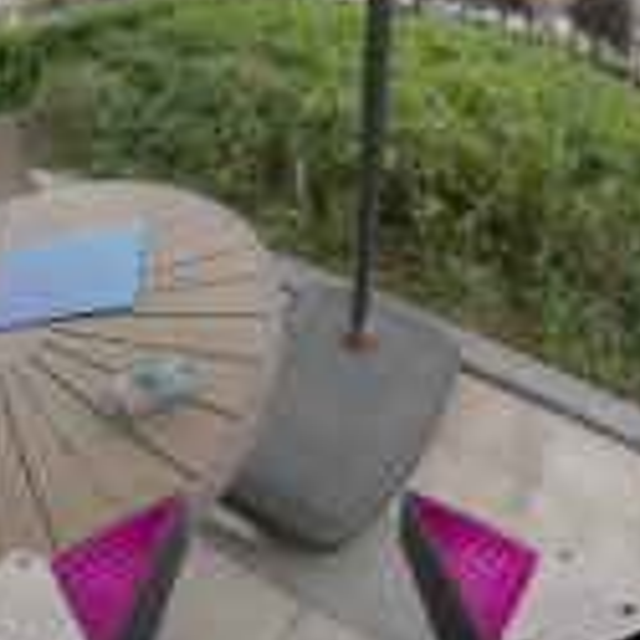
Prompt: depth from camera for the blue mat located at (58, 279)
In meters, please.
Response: 0.55 m

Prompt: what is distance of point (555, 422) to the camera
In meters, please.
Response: 1.38 m

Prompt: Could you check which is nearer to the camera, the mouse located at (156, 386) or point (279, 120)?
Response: the mouse located at (156, 386)

